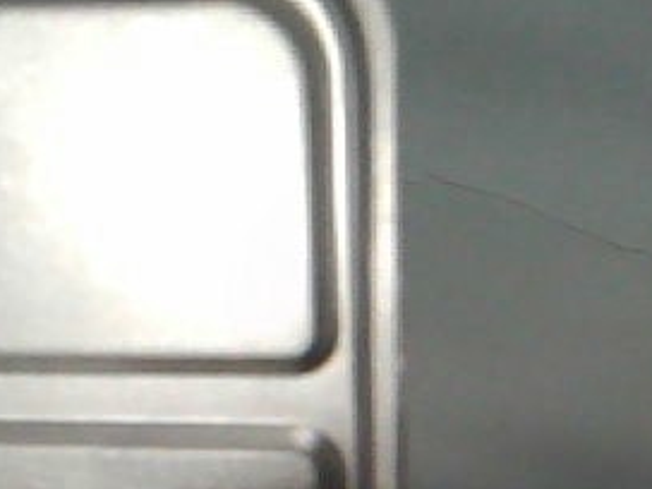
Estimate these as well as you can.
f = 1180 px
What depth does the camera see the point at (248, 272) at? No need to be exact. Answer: 119 millimeters.
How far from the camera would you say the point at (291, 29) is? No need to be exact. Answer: 117 millimeters.
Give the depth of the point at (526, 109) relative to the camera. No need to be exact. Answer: 935 millimeters.
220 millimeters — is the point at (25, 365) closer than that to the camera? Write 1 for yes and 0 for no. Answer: 1
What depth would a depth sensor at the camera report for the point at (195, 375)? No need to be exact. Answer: 121 millimeters.
